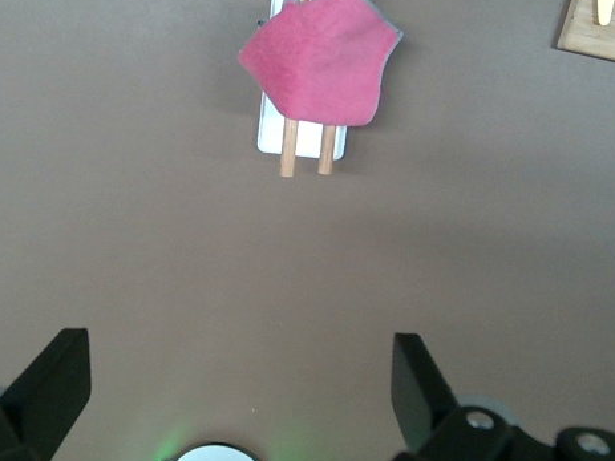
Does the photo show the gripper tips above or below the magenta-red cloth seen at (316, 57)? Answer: below
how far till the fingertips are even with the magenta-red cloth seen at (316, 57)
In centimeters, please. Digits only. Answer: 33.1
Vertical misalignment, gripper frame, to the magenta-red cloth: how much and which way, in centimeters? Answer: up: 13.5
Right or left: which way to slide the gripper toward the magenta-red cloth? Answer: right
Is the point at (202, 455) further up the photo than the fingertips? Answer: no
